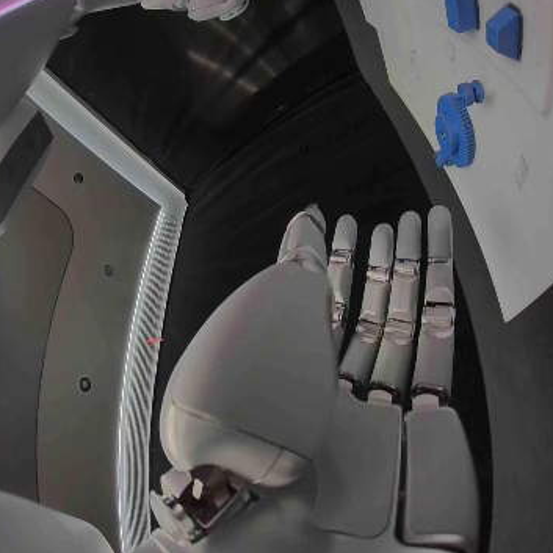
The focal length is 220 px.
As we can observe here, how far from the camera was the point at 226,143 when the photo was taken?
1255 mm

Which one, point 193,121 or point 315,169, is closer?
point 315,169

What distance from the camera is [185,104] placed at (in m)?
1.005

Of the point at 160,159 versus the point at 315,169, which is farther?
the point at 160,159

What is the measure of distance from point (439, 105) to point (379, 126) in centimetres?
66.5

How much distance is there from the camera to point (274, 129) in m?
1.081

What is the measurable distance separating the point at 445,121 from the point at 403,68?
14.4 centimetres

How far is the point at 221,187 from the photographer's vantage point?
1287 millimetres

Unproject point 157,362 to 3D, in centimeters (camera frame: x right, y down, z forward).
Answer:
(-80.0, 47.0, 128.0)

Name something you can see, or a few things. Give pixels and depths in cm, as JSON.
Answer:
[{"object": "gear", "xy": [455, 121], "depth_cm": 12.9}]

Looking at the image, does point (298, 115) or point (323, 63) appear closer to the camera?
point (323, 63)

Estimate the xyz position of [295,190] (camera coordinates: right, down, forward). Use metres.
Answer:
(0.079, -0.294, 0.878)

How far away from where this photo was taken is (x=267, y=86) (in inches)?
37.46

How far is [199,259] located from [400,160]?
110.7 centimetres

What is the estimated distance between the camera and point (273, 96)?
39.12 inches

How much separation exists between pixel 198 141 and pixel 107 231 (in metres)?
0.726

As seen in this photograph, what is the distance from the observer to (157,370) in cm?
126.8

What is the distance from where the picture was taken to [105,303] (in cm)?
102.1
